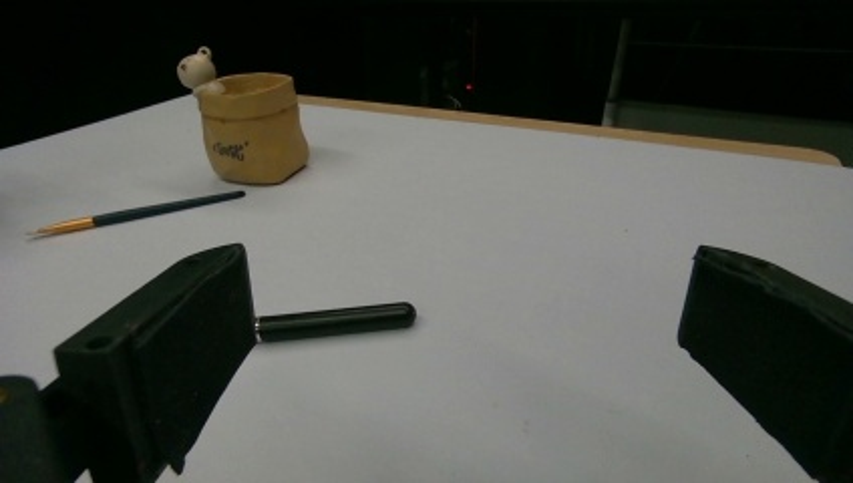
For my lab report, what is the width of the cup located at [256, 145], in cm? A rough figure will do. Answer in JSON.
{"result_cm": 8}
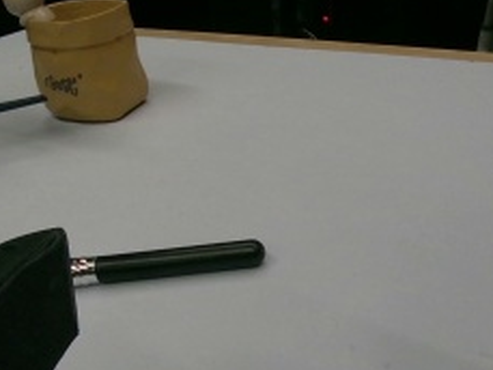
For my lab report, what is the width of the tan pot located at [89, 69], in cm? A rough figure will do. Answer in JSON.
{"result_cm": 8}
